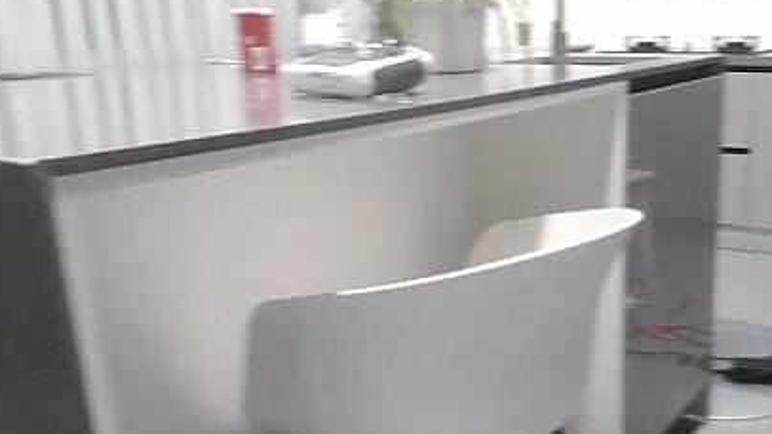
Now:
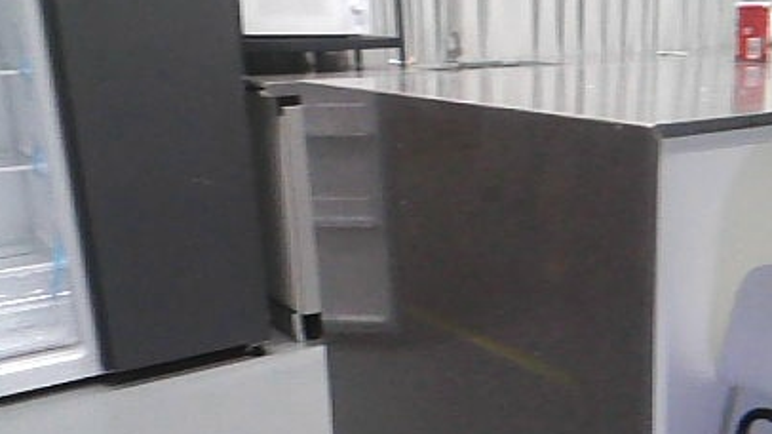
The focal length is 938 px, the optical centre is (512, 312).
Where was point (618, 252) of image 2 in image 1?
[33, 320]
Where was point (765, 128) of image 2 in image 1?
[197, 157]
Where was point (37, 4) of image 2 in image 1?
out of view
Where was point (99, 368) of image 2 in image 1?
out of view
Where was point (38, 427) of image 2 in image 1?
out of view
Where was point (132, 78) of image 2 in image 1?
out of view
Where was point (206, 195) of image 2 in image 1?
out of view
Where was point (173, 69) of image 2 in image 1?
out of view
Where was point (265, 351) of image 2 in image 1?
out of view
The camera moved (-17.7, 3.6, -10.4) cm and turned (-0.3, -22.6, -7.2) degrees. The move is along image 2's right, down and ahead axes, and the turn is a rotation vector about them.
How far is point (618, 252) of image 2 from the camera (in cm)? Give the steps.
Match in image 1: (33, 320)
Lens distortion: small
Without the rotation = (33, 320) rotated by (0.3, 22.6, 7.2) degrees = (441, 283)
Shift in x = 441 - 618 = -177 px
Pixels from centre = 441 - 512 = -71 px
Depth = (focal length * move right - pixels from centre * move ahead) / shift = (938 * (-17.7) - (-71) * (-10.4)) / (-177) = (-16602.6 - 738.4) / (-177) = -17341 / (-177) = 98.0 cm
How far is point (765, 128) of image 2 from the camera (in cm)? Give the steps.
Match in image 1: (197, 157)
Lens distortion: small
Without the rotation = (197, 157) rotated by (0.3, 22.6, 7.2) degrees = (598, 145)
Shift in x = 598 - 765 = -167 px
Pixels from centre = 598 - 512 = 86 px
Depth = (focal length * move right - pixels from centre * move ahead) / shift = (938 * (-17.7) - 86 * (-10.4)) / (-167) = (-16602.6 - (-894.4)) / (-167) = -15708.2 / (-167) = 94.1 cm
